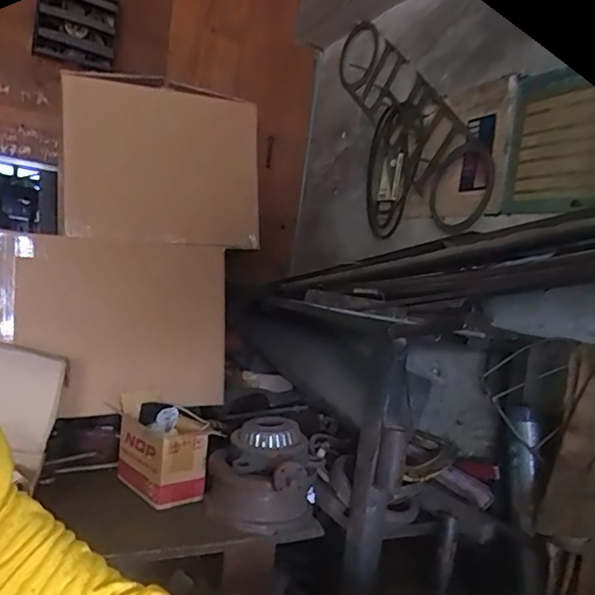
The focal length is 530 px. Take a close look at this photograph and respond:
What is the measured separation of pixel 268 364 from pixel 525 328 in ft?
3.02

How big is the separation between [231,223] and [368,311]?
1.625 ft

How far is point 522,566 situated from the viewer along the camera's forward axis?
994mm

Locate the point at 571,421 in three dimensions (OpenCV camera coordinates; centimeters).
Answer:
(47.5, 21.5, 91.5)

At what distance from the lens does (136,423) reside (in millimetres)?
1156

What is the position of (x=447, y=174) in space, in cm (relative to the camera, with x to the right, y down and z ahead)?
(40.3, -33.1, 141.5)

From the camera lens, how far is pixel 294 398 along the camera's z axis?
1745 millimetres

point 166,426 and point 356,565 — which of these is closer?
point 356,565

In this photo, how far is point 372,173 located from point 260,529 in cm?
118.1

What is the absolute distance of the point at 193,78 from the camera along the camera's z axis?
74.63 inches

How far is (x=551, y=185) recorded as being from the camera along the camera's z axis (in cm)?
120.9

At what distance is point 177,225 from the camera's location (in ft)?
4.63

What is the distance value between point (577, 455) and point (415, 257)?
0.52m

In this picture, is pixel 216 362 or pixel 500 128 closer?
pixel 500 128

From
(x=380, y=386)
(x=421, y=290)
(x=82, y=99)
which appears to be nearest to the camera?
(x=380, y=386)

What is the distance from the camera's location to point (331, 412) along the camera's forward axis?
4.923 feet

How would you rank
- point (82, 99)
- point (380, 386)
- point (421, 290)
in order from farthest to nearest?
point (82, 99) → point (421, 290) → point (380, 386)

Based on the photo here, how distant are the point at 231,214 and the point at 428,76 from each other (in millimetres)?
676

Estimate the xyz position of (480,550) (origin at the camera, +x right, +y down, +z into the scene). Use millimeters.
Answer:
(368, 510, 1064)

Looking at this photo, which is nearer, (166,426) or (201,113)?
(166,426)

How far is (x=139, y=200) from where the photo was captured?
1.40 metres

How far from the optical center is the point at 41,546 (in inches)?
12.89

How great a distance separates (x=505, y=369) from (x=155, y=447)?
740 mm
